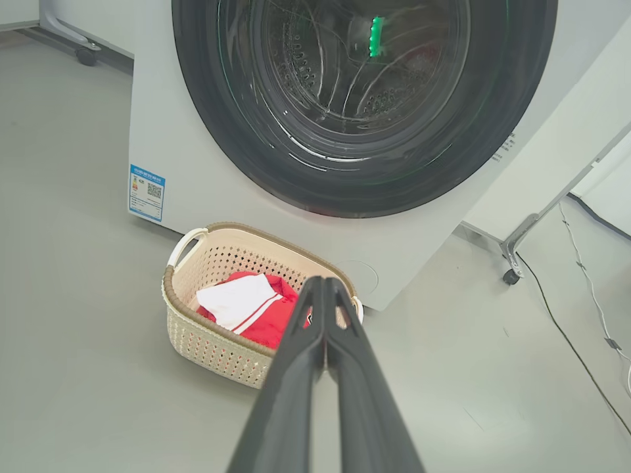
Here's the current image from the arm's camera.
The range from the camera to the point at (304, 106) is 0.513 m.
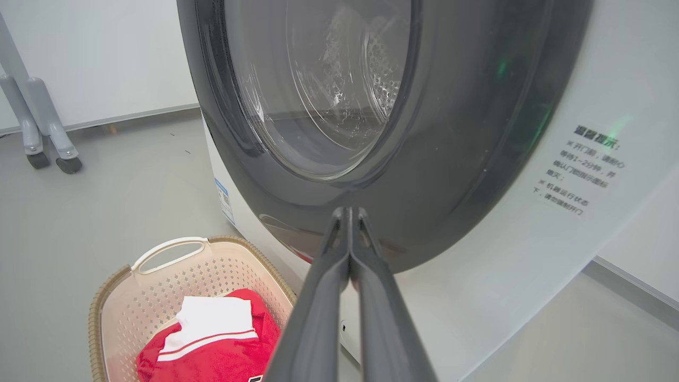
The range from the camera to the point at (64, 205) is 0.695 m.
